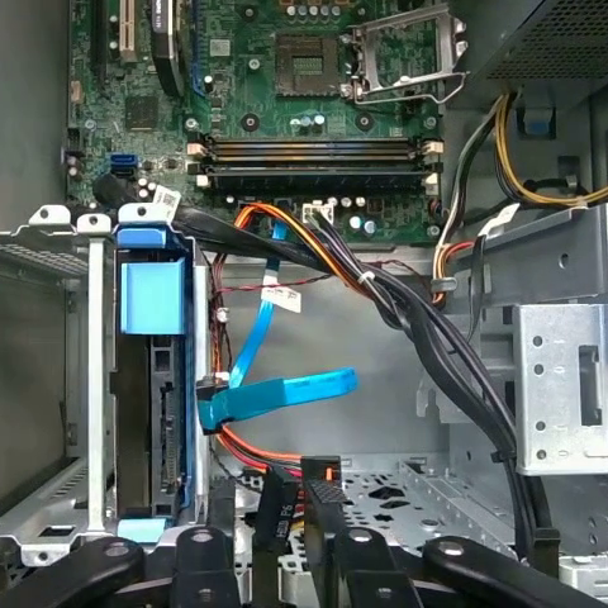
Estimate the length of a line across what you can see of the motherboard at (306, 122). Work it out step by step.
True size ≈ 24.2 cm
Opposite edges: (69, 122), (438, 122)
Size in pixels = 438 - 69 = 369 px
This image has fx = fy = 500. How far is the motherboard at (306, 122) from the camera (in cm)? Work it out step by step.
Distance = focal length * true size / size in pixels = 500 * 24.2 / 369 = 32.8 cm
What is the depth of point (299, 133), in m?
0.328
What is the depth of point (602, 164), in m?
0.329
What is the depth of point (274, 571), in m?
0.166
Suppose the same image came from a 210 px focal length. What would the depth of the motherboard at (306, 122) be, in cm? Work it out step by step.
Distance = focal length * true size / size in pixels = 210 * 24.2 / 369 = 13.8 cm
